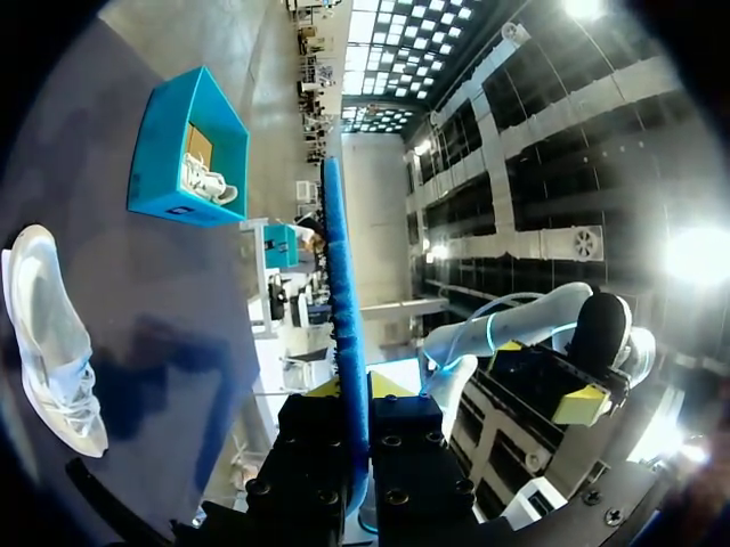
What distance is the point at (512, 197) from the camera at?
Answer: 4.79 meters
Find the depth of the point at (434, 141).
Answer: 7.44 meters
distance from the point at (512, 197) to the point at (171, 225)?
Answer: 6.25 meters
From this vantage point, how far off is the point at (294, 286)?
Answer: 4.96 meters
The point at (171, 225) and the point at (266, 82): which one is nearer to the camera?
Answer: the point at (171, 225)
